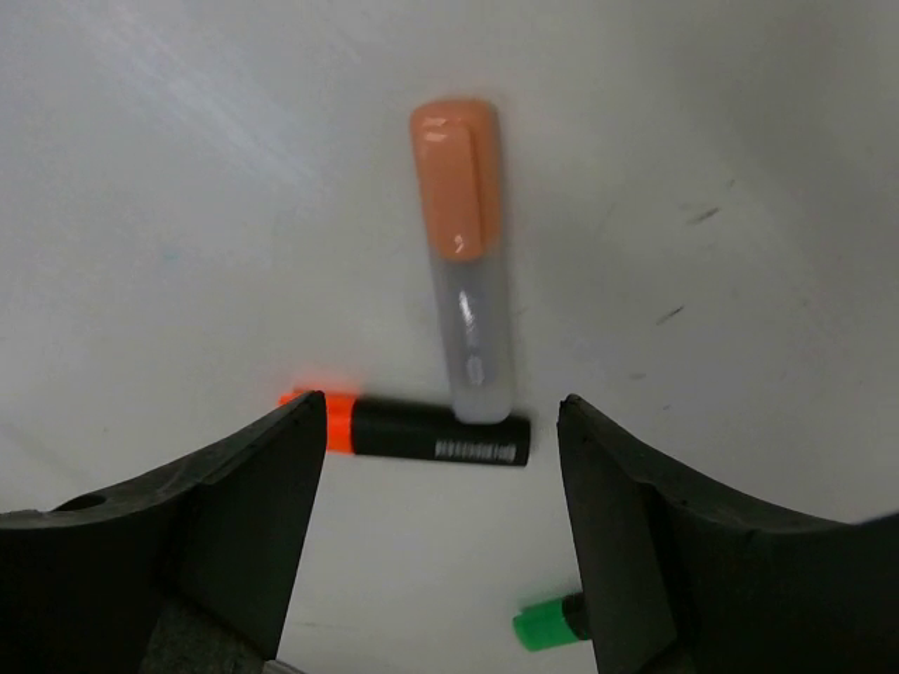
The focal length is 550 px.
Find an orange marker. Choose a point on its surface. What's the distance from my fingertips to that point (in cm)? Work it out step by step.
Where the fingertips would meet: at (440, 403), depth ≈ 14.9 cm
Orange marker: at (454, 132), depth ≈ 15.2 cm
Ahead = object depth − fingertip depth = 15.2 − 14.9 = 0.3 cm
Right of the fingertips ≈ 0.4 cm
Down from the fingertips ≈ -7.4 cm
Total distance = √(ahead² + right² + down²) = √(0.3² + 0.4² + (-7.4)²) = 7.4 cm
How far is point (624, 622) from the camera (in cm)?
8.7
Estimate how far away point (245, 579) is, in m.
0.09
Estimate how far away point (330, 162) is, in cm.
17.7
